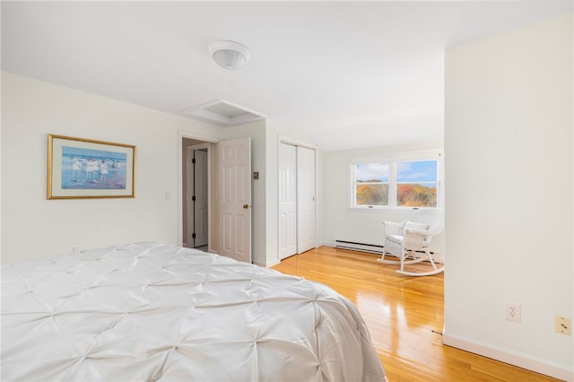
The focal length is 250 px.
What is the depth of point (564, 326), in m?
1.57
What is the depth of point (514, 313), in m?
1.71
